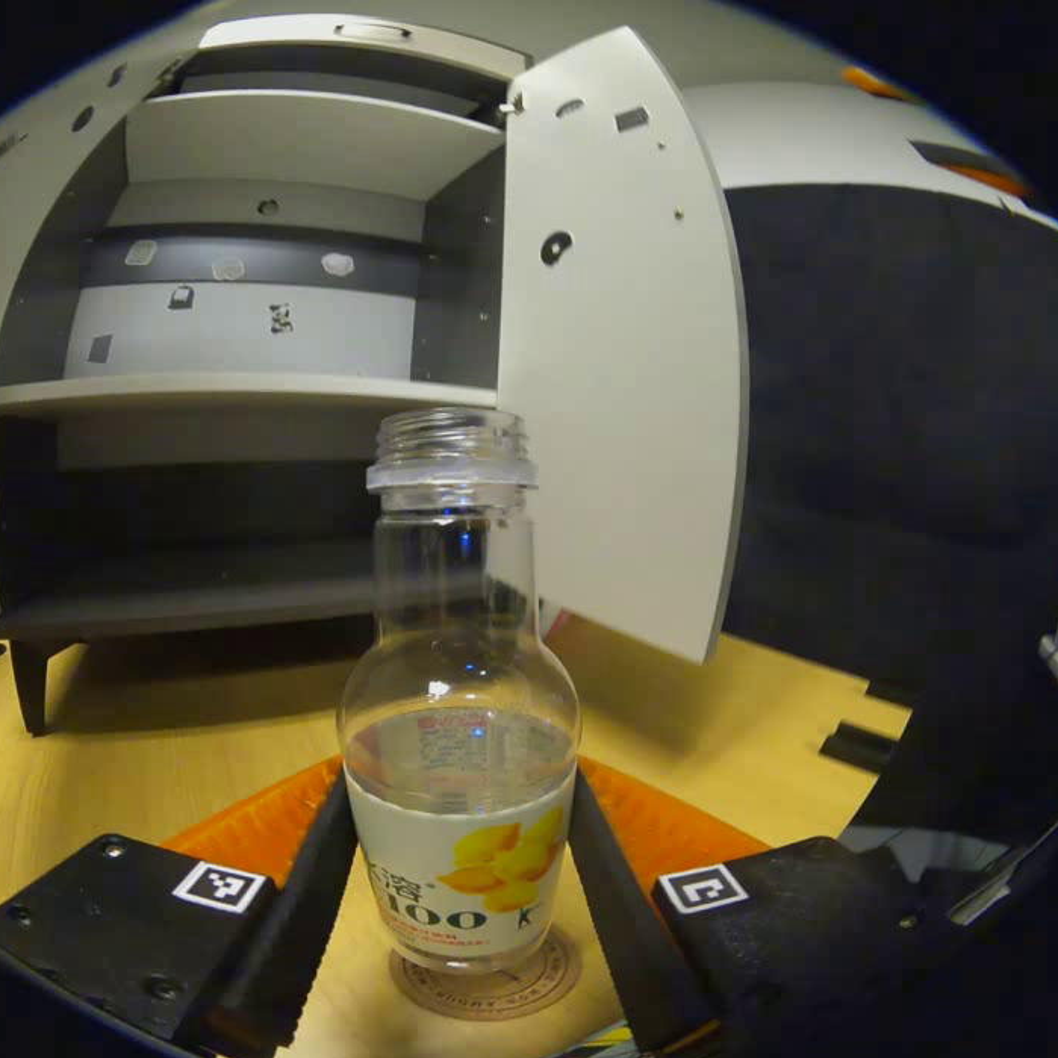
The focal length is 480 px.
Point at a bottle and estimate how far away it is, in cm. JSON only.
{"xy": [462, 706], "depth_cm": 9.6}
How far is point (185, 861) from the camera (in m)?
0.063
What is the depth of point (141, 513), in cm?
49.2
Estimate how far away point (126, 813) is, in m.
0.223
